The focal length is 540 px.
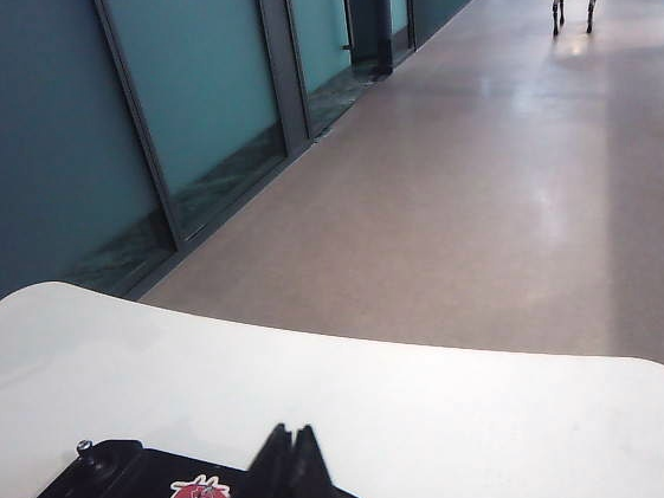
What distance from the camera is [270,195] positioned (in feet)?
8.509

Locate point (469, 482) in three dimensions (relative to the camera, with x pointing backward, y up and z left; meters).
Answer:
(-0.368, -0.159, -0.093)

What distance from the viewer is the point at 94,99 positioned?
5.644 ft

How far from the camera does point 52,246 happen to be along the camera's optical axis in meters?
1.656

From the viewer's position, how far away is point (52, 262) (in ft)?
5.456

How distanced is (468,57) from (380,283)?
3.047 m

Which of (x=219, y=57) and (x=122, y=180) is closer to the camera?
(x=122, y=180)

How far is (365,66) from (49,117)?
2665 millimetres

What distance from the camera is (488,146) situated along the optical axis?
2.751 metres

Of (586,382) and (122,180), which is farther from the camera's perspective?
(122,180)

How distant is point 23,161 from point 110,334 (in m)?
1.205

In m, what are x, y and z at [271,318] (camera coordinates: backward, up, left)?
(-1.780, -0.230, 0.198)

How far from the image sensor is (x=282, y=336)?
527 millimetres

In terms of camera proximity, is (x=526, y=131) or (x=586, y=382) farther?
(x=526, y=131)

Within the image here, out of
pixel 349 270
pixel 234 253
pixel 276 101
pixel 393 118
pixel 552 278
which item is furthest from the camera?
pixel 393 118

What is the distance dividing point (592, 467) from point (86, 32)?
1795mm

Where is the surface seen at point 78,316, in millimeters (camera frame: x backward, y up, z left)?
(-603, -74, 278)

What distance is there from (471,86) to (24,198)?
114.28 inches

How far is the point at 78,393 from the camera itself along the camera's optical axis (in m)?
0.498

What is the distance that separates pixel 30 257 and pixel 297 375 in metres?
1.403

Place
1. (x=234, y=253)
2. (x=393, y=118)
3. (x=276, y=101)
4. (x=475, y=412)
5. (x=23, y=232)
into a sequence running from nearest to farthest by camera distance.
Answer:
(x=475, y=412)
(x=23, y=232)
(x=234, y=253)
(x=276, y=101)
(x=393, y=118)

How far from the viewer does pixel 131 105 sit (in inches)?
72.64

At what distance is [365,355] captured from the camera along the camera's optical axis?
48.8 cm
